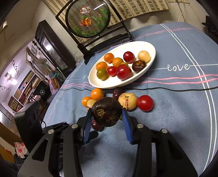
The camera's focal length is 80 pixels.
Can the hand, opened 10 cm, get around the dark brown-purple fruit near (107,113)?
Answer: yes
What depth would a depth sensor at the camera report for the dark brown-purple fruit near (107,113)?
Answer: roughly 10.8 cm
